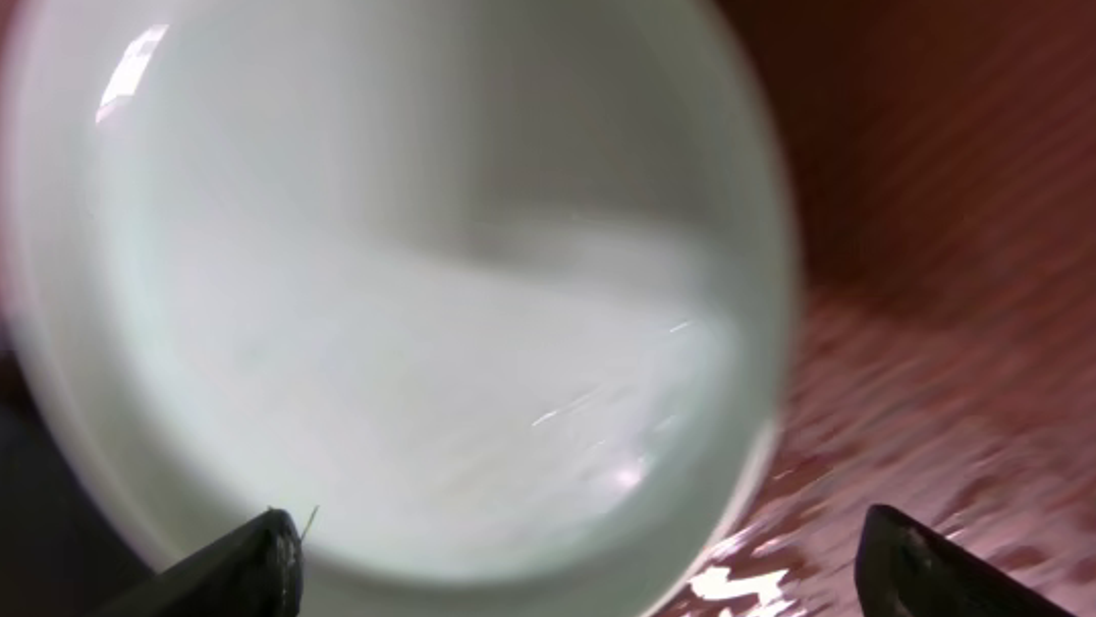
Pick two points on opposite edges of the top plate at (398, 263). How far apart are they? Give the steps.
True size ≈ 17.9 cm
Edge pixels: (21, 321), (789, 321)
Apparent size = 789 − 21 = 768 px
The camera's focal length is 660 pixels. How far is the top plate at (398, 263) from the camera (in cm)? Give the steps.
Distance from the camera = focal length × true size ÷ apparent size = 660 × 17.9 ÷ 768 = 15.4 cm
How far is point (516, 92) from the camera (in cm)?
14.1
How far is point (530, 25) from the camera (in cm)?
13.7
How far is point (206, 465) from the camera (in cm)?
17.9
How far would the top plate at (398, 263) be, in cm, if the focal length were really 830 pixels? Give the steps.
Distance from the camera = focal length × true size ÷ apparent size = 830 × 17.9 ÷ 768 = 19.3 cm
